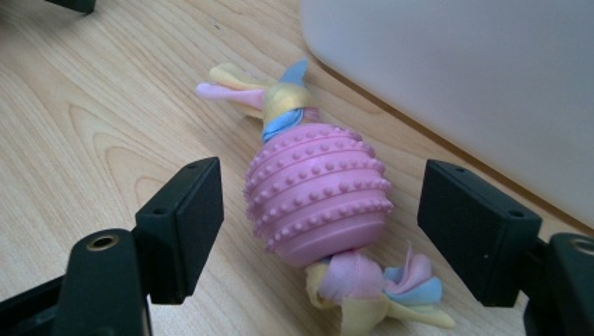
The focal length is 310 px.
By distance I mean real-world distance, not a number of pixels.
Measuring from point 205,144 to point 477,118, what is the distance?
0.450 ft

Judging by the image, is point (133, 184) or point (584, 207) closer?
point (584, 207)

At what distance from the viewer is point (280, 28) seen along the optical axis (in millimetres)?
213

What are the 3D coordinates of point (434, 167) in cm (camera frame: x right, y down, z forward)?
(4.3, 0.0, 9.4)

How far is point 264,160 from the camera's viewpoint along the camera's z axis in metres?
0.09

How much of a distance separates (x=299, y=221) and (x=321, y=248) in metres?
0.01

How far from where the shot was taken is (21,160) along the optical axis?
17.0 cm

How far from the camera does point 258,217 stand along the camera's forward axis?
94mm

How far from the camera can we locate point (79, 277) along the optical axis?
0.182 ft

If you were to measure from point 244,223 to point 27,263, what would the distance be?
0.10 m

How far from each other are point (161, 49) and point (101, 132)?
7.1cm

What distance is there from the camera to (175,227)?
6.9 centimetres

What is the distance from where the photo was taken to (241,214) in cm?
15.1

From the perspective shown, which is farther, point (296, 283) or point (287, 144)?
point (296, 283)

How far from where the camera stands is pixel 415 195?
0.504 ft

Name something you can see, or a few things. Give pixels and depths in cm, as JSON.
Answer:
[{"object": "pink studded ball toy", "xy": [318, 200], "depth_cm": 10.4}]

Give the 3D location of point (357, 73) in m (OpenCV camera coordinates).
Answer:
(0.034, -0.052, 0.166)
